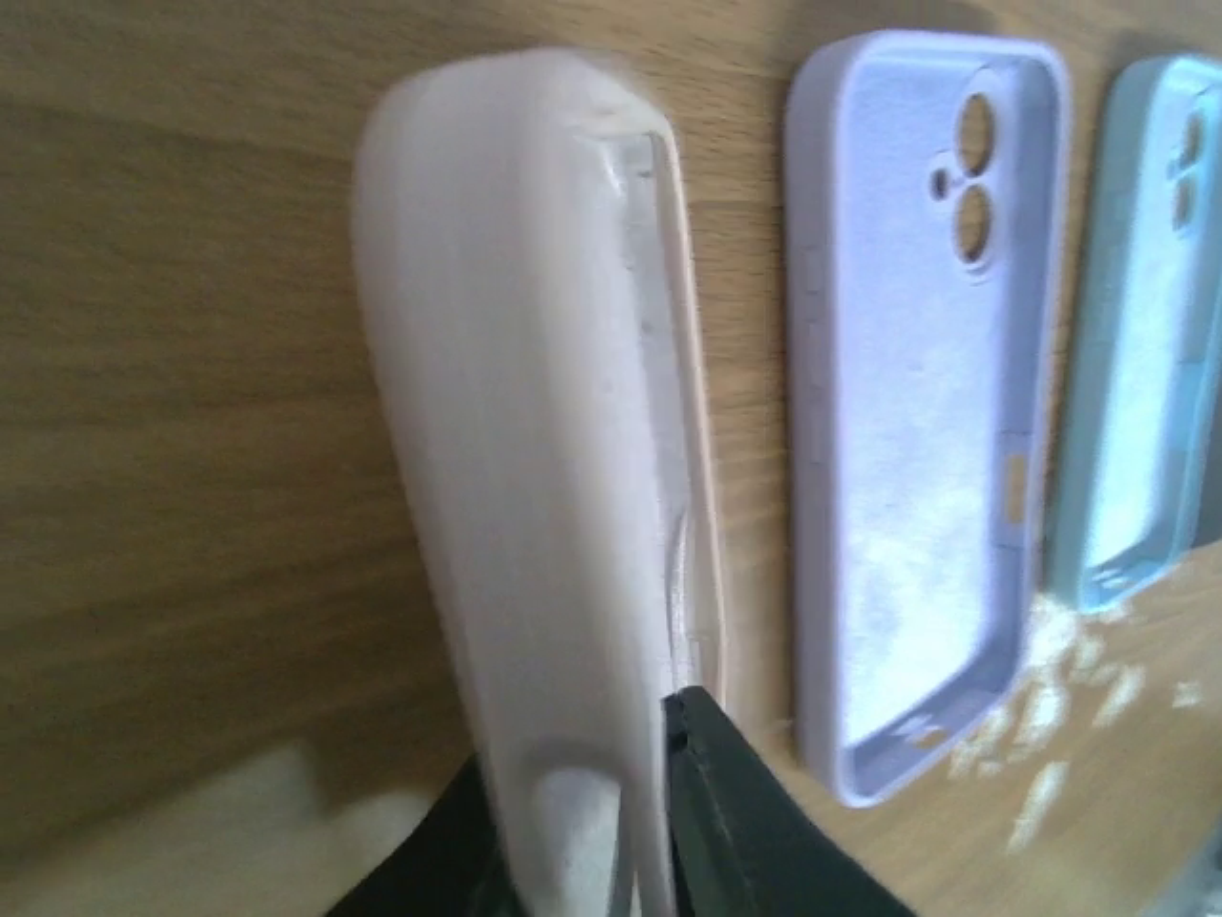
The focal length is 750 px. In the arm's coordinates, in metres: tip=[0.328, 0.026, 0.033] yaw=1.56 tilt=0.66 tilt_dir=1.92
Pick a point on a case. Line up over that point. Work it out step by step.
Case: pixel (1142, 377)
Spot straight below the gripper: (522, 664)
Offset right in the image ≈ 0.216 m
Offset up in the image ≈ 0.027 m
Image right, in the arm's axes = (cos(yaw), sin(yaw)) = (cos(1.56), sin(1.56)) = (0.011, 1.000)
Image up, in the arm's axes = (-sin(yaw), cos(yaw)) = (-1.000, 0.011)
Move = offset right · image right + offset up · image up = 0.216 · (0.011, 1.000) + 0.027 · (-1.000, 0.011) = (-0.025, 0.216) m
Goal = tip + move = (0.328, 0.026) + (-0.025, 0.216) = (0.303, 0.242) m
Distance to move = √((-0.025)² + 0.216²) = 0.217 m
Lined up before moving (within 0.02 m)? 0.217 ≥ 0.02, so no
